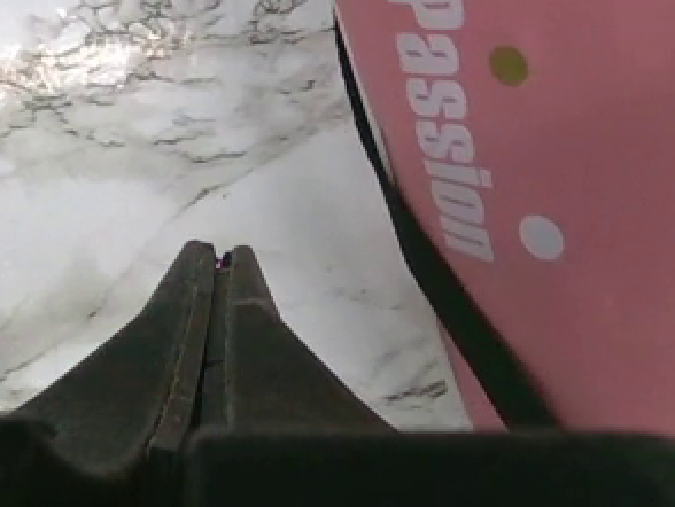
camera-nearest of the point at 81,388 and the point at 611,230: the point at 81,388
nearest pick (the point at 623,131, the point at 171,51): the point at 623,131
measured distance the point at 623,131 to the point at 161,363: 10.7 centimetres
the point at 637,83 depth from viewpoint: 16.0 centimetres
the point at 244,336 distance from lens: 10.2 centimetres
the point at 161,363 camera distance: 9.4 centimetres
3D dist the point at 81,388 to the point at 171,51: 21.7 centimetres
